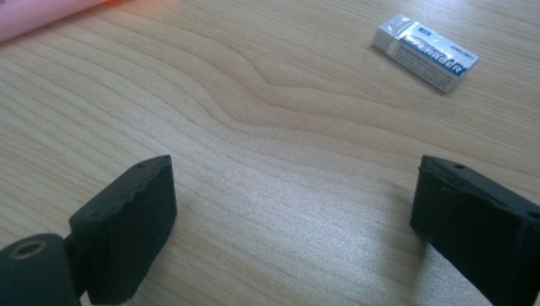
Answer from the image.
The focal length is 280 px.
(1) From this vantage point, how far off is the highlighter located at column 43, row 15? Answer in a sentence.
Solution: It's 5.6 inches away.
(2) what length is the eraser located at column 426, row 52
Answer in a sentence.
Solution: My estimate is 1.7 inches.
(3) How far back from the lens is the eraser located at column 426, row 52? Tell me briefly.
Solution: 4.8 inches or so.
